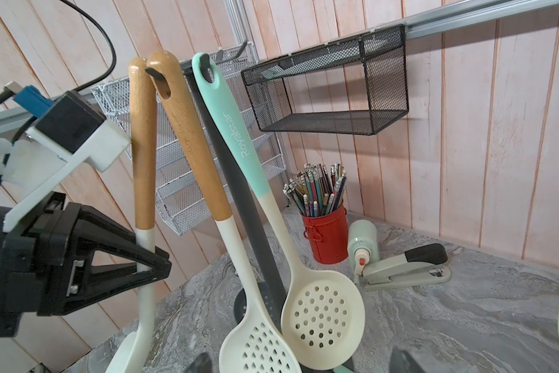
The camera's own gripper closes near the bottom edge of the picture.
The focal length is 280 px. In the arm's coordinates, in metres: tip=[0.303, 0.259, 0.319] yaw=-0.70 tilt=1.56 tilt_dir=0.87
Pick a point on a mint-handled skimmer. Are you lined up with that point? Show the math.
Mint-handled skimmer: at (324, 307)
Going straight down, the gripper lands: below the image
Gap right in the image: about -0.020 m
Gap up in the image: about 0.178 m
Image right, in the arm's axes = (cos(yaw), sin(yaw)) = (cos(-0.70), sin(-0.70)) = (0.765, -0.644)
Image up, in the arm's axes = (-sin(yaw), cos(yaw)) = (0.644, 0.765)
Move = gap right * image right + gap up * image up = -0.020 * (0.765, -0.644) + 0.178 * (0.644, 0.765) = (0.099, 0.149) m
Goal = tip + move = (0.303, 0.259) + (0.099, 0.149) = (0.402, 0.408) m
Length of the move = sqrt(0.099^2 + 0.149^2) = 0.179 m
Lined up (within 0.02 m)? 0.179 >= 0.02, so no
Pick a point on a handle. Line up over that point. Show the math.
Handle: at (168, 75)
Going straight down, the gripper lands: below the image
Gap right in the image: about -0.075 m
Gap up in the image: about 0.155 m
Image right, in the arm's axes = (cos(yaw), sin(yaw)) = (cos(-0.70), sin(-0.70)) = (0.765, -0.644)
Image up, in the arm's axes = (-sin(yaw), cos(yaw)) = (0.644, 0.765)
Move = gap right * image right + gap up * image up = -0.075 * (0.765, -0.644) + 0.155 * (0.644, 0.765) = (0.042, 0.167) m
Goal = tip + move = (0.303, 0.259) + (0.042, 0.167) = (0.345, 0.426) m
Length of the move = sqrt(0.042^2 + 0.167^2) = 0.172 m
Lined up before moving (within 0.02 m)? 0.172 >= 0.02, so no
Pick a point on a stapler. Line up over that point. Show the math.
Stapler: at (415, 267)
Going straight down, the gripper lands: below the image
Gap right in the image: about 0.127 m
Gap up in the image: about 0.328 m
Image right, in the arm's axes = (cos(yaw), sin(yaw)) = (cos(-0.70), sin(-0.70)) = (0.765, -0.644)
Image up, in the arm's axes = (-sin(yaw), cos(yaw)) = (0.644, 0.765)
Move = gap right * image right + gap up * image up = 0.127 * (0.765, -0.644) + 0.328 * (0.644, 0.765) = (0.308, 0.169) m
Goal = tip + move = (0.303, 0.259) + (0.308, 0.169) = (0.611, 0.428) m
Length of the move = sqrt(0.308^2 + 0.169^2) = 0.351 m
Lined up before moving (within 0.02 m)? 0.351 >= 0.02, so no
